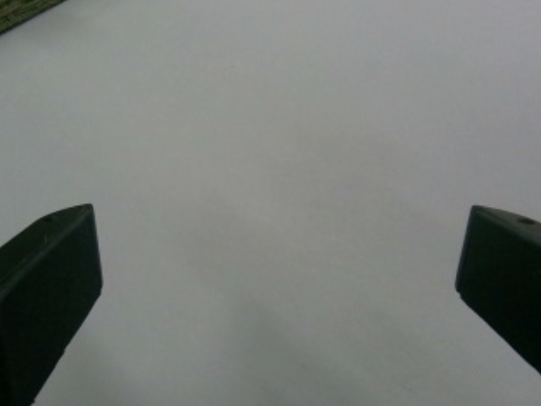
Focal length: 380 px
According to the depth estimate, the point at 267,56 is 28.9 centimetres from the camera.
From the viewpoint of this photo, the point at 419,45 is 28.3 centimetres away.
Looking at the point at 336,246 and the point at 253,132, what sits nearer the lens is the point at 336,246.
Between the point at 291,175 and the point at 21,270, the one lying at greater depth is the point at 291,175.
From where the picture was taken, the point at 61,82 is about 28.9 centimetres away.
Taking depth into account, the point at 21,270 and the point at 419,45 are 29.7 centimetres apart.
